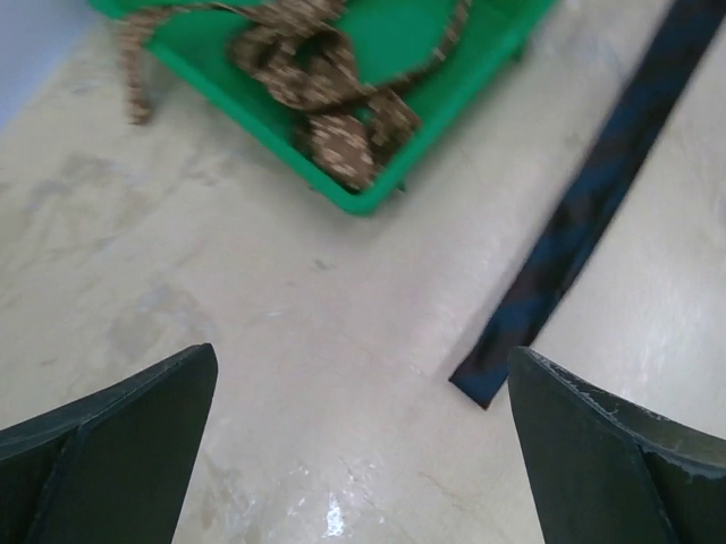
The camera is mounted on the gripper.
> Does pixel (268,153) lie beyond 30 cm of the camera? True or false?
True
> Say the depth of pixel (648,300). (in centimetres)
36.5
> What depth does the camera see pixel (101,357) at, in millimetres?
400
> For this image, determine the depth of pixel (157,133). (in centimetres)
43.9
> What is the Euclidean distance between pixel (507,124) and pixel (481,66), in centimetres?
7.0
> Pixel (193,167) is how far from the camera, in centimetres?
42.9
